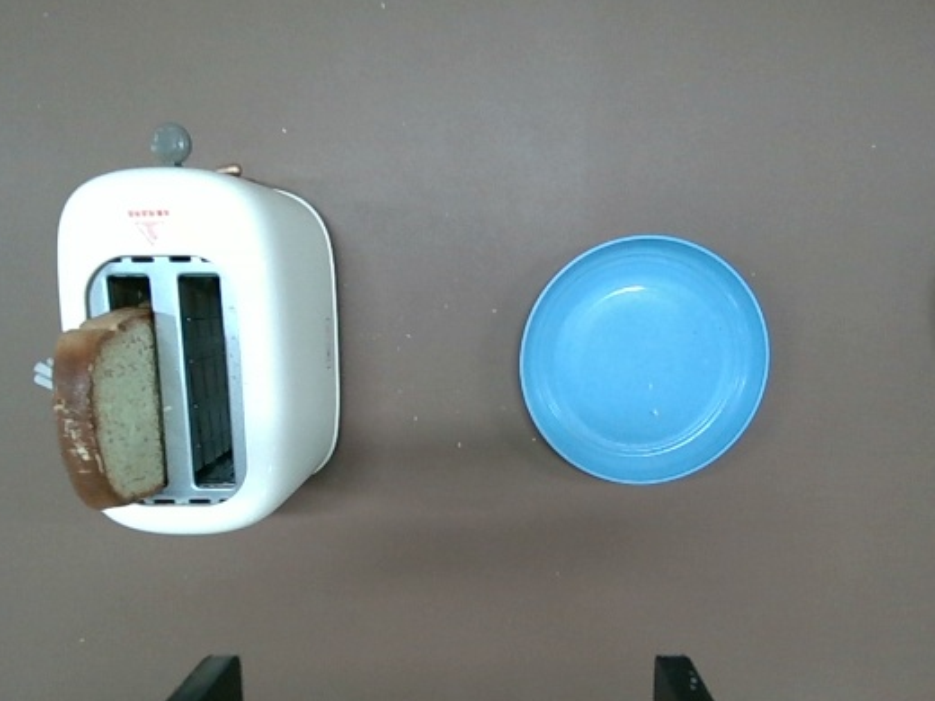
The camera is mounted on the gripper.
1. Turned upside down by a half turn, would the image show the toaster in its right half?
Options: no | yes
yes
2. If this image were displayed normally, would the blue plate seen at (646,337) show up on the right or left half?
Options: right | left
right
